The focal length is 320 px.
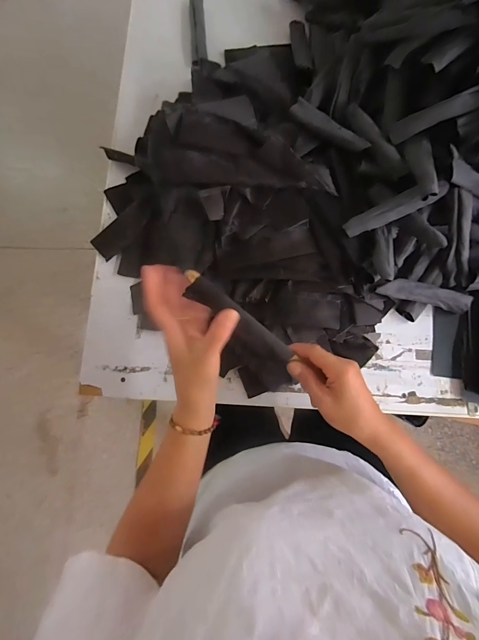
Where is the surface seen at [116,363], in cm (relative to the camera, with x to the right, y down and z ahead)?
(-20.4, 7.3, 53.8)

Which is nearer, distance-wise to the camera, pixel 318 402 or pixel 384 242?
pixel 318 402

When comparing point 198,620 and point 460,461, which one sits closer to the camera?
point 198,620

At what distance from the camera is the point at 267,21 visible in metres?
0.65

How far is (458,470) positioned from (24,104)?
235.4 cm

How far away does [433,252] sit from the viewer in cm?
52.6

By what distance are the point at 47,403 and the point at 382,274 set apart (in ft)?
5.12

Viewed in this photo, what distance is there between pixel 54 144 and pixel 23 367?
1058 mm

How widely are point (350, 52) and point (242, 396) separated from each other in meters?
0.58

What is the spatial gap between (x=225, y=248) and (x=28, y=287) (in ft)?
4.99

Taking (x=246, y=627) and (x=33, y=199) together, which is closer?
(x=246, y=627)

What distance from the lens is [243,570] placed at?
0.23 m

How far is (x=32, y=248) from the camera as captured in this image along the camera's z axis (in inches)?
65.01

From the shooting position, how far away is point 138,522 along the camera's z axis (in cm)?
35.3

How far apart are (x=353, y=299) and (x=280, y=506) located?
325 mm

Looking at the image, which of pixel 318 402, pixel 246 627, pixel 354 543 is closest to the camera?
pixel 246 627

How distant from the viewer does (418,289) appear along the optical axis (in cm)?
50.3

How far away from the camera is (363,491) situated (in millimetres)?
322

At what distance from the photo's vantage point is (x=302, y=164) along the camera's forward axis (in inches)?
19.97

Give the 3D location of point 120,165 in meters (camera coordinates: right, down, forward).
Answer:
(-0.216, -0.282, 0.593)

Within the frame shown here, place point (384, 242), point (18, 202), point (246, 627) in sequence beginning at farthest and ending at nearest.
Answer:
point (18, 202), point (384, 242), point (246, 627)

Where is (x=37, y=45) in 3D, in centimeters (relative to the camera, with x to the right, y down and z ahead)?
(-84.7, -115.1, 136.4)

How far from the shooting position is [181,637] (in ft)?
0.70
